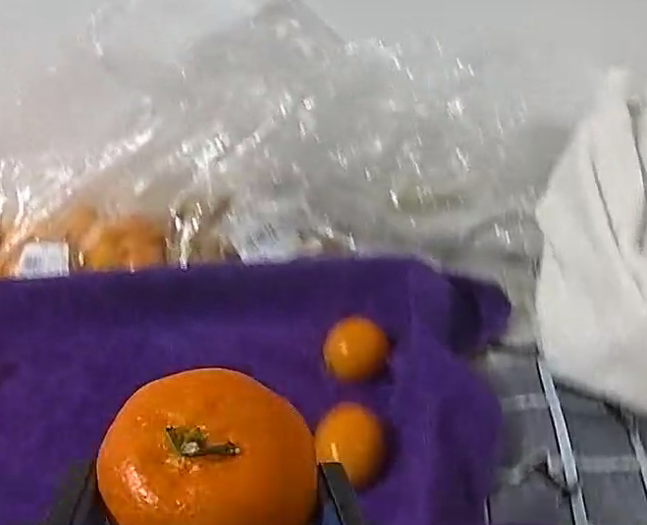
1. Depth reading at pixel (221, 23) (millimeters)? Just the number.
435
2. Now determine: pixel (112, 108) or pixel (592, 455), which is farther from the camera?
pixel (112, 108)
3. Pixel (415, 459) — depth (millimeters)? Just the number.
232
